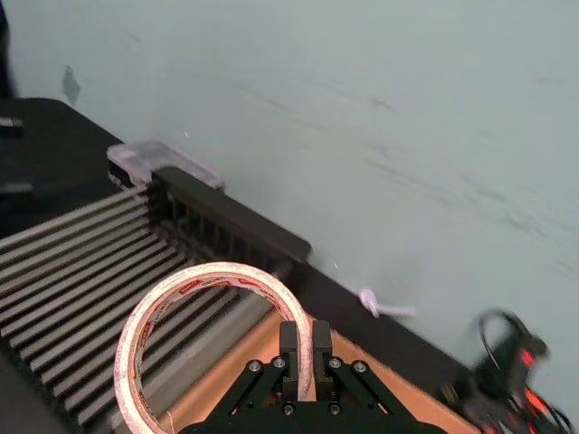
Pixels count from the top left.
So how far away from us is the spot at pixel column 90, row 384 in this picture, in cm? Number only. 28.1
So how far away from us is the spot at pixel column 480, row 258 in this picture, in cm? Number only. 33.8
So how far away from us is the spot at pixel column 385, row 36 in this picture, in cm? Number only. 31.3
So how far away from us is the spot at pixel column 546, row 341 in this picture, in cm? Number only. 33.0
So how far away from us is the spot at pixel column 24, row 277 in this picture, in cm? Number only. 32.9
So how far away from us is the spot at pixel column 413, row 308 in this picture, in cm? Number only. 40.6
